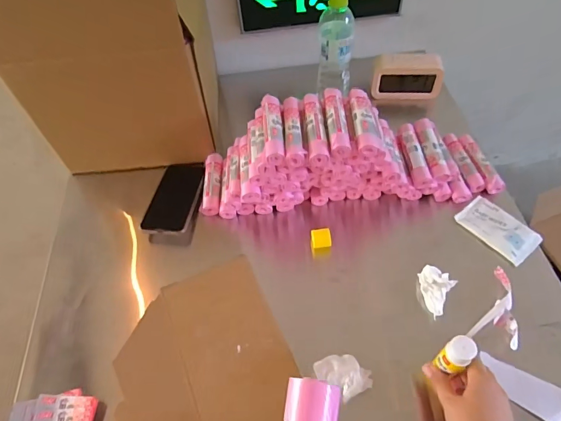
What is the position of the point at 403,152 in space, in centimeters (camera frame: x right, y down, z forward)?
(21.3, -10.1, 68.9)

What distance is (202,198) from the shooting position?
71.3 centimetres

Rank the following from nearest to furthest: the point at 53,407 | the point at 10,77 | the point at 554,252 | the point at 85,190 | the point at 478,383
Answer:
the point at 478,383, the point at 53,407, the point at 10,77, the point at 85,190, the point at 554,252

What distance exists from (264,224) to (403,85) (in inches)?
16.54

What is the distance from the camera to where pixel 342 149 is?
56.4 centimetres

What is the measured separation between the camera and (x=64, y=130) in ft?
2.304

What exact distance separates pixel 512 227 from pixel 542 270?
0.251ft

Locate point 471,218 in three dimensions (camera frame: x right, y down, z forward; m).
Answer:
(0.325, 0.014, 0.680)

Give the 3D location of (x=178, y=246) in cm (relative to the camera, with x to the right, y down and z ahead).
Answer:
(-18.3, 6.5, 71.7)

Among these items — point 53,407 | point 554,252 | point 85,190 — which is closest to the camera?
point 53,407

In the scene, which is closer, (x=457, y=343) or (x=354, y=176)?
(x=457, y=343)

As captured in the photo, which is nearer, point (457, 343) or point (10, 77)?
point (457, 343)

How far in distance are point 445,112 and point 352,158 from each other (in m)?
0.370

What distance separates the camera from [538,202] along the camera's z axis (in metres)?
1.156

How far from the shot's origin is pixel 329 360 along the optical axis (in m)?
0.517

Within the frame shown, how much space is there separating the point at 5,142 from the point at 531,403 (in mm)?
2145

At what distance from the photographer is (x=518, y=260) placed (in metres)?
0.627

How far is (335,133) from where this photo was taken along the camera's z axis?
572 millimetres

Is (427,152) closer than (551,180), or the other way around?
(427,152)

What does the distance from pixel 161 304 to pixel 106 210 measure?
22.2 cm

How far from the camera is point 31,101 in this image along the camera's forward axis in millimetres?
645

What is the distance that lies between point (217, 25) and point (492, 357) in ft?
2.555

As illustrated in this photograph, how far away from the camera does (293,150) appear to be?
568mm
